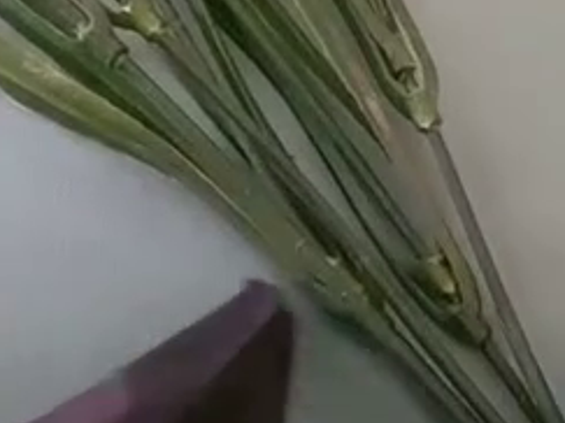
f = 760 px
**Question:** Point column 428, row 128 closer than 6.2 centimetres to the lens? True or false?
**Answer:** false

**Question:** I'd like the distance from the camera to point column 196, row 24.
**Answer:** The camera is 11.9 centimetres from point column 196, row 24.

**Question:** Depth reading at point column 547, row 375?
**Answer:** About 10.3 centimetres from the camera.

